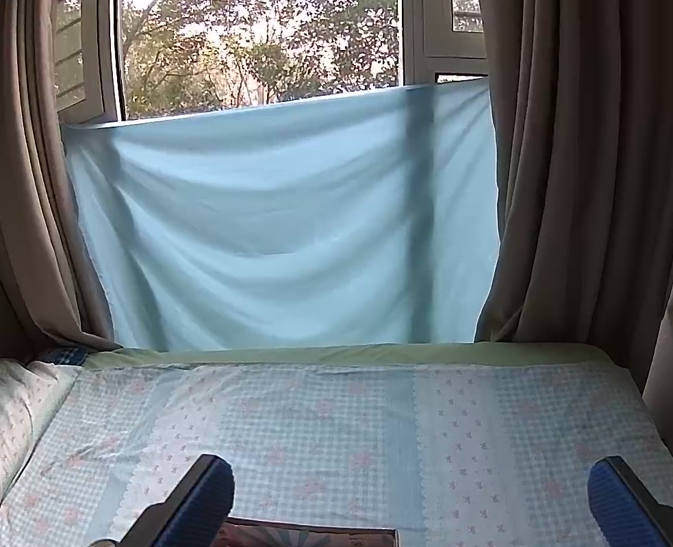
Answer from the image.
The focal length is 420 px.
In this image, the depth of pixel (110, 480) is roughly 73.4cm.
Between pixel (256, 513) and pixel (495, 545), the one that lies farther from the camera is pixel (256, 513).
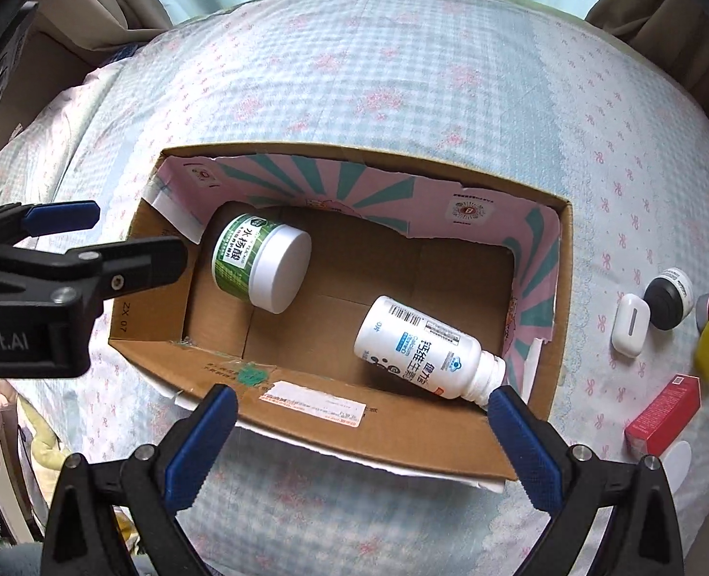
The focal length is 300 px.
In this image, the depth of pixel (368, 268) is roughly 25.0cm.
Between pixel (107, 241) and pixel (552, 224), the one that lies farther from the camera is pixel (107, 241).
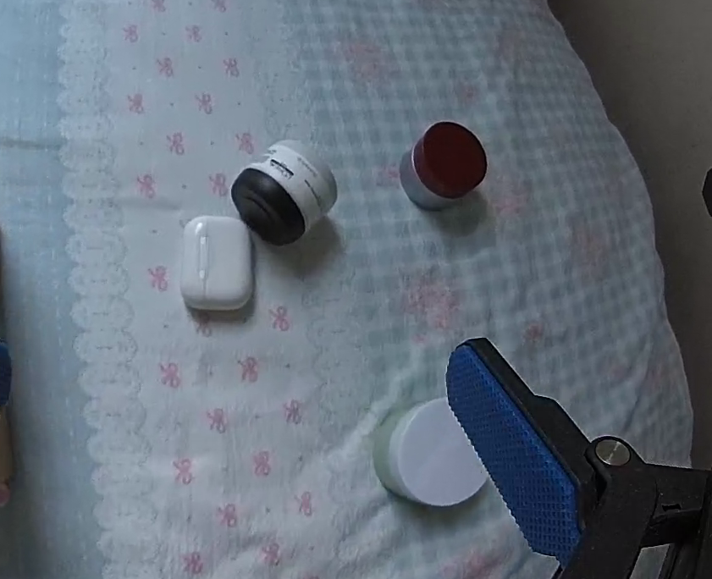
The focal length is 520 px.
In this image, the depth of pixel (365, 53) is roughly 38.9cm.
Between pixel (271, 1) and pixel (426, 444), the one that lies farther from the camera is pixel (271, 1).
